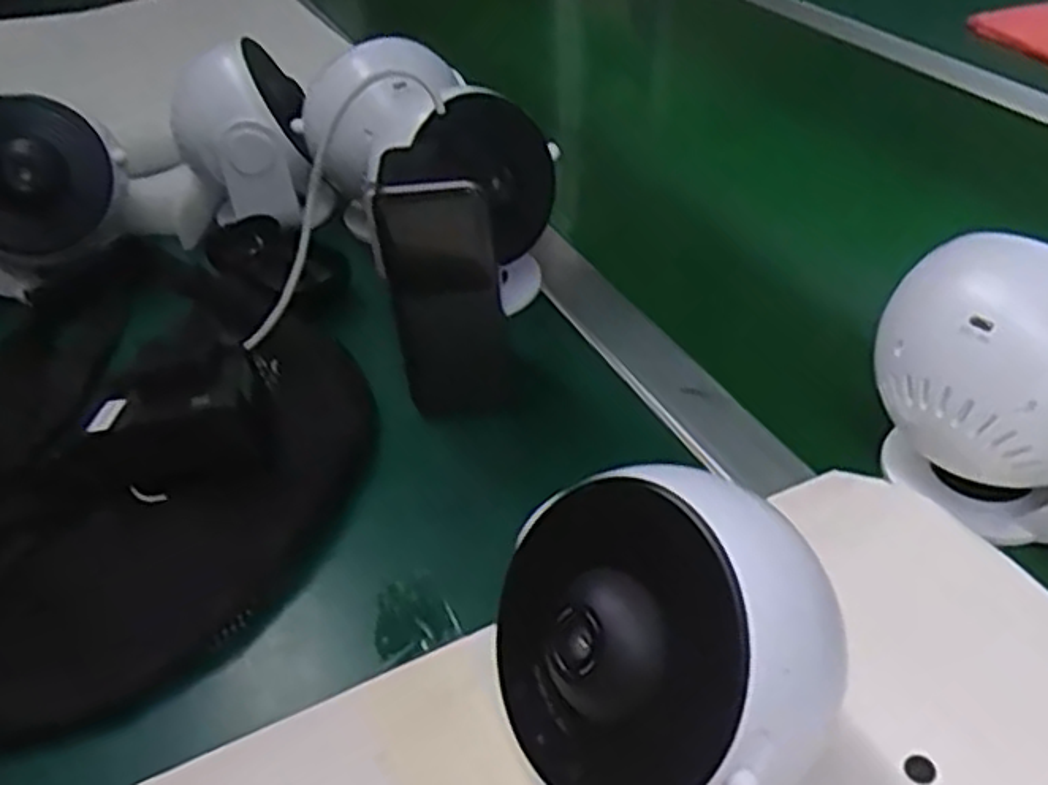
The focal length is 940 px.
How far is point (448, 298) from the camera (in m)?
0.465
